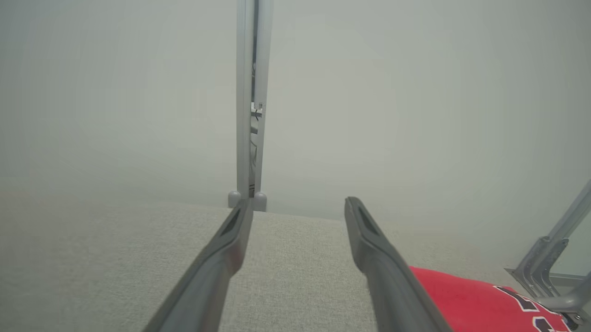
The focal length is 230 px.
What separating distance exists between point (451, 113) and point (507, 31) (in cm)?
19.5

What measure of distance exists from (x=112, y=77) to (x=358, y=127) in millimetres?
622

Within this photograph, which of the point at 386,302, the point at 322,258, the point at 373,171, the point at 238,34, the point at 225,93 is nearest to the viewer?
the point at 386,302

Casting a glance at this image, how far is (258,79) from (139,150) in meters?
0.39

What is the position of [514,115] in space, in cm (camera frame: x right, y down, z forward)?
(53.8, -17.0, 53.9)

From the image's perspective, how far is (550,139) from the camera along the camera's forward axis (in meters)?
0.56

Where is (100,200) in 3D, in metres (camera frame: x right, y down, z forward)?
(-0.313, 0.025, 0.360)

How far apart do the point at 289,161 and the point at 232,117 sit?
186 mm

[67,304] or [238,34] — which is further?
[238,34]

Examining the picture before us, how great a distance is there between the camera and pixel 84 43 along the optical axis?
513mm

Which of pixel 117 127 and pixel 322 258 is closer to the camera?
pixel 322 258

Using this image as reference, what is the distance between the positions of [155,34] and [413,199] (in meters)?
0.78

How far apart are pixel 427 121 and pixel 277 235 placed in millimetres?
481

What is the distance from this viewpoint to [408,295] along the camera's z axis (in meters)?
0.06

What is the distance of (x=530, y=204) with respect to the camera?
638 mm

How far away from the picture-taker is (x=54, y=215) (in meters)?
0.31

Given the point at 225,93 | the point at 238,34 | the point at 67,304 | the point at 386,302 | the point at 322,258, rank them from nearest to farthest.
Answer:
the point at 386,302 → the point at 67,304 → the point at 322,258 → the point at 238,34 → the point at 225,93

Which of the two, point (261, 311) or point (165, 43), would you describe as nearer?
point (261, 311)

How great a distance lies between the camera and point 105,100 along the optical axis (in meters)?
0.57

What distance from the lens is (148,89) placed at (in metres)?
0.56

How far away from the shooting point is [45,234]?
27.0 cm

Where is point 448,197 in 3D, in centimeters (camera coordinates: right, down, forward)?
(43.9, 3.5, 64.7)

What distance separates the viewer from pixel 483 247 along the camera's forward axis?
0.72 m
